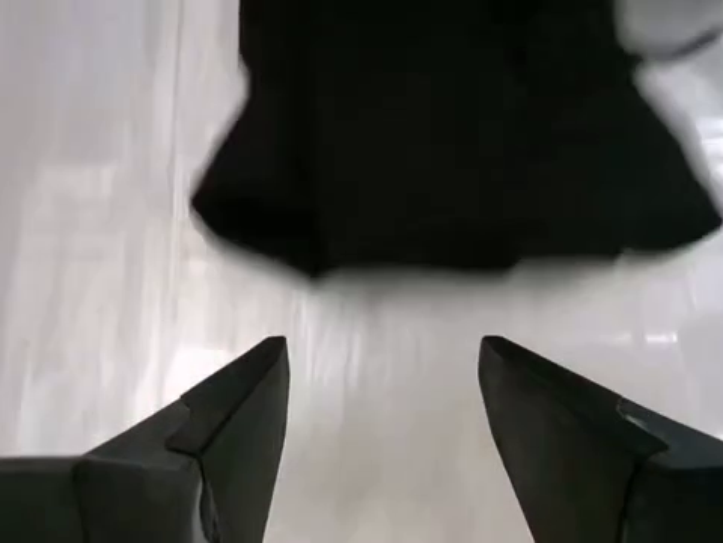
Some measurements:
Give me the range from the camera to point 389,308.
21.6 centimetres.
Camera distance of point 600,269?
23.1 centimetres.
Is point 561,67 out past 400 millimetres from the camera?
No.
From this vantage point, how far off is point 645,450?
6.0 centimetres.
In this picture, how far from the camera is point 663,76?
25.8 centimetres.
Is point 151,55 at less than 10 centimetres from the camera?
No.
